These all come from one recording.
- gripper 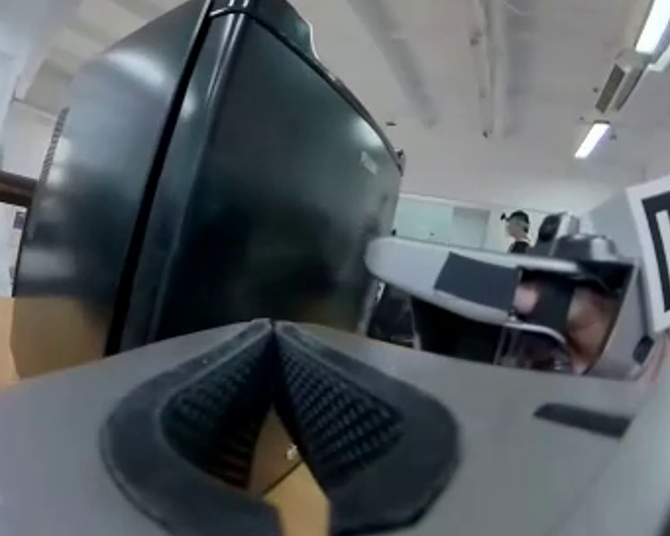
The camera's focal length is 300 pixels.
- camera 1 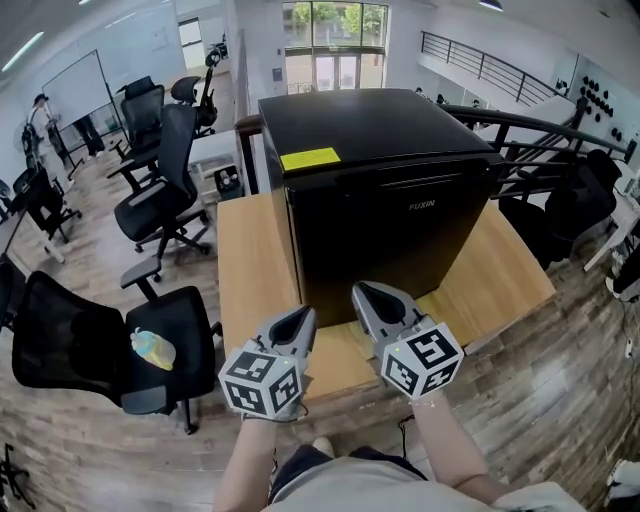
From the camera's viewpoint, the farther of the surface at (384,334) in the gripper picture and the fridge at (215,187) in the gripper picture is the surface at (384,334) in the gripper picture.
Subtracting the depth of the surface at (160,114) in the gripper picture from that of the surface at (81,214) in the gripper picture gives 47 mm.
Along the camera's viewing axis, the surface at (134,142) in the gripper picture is 154 mm out.
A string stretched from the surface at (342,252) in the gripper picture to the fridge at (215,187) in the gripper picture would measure 179 mm.
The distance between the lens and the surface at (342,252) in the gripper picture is 311 mm.
